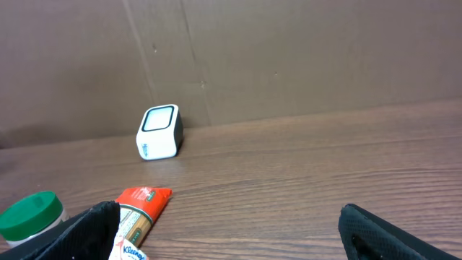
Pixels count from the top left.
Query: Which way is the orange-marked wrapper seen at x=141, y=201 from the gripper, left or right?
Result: left
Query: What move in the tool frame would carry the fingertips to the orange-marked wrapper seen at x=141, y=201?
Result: 5.3 inches left; 7.0 inches down; 8.1 inches forward
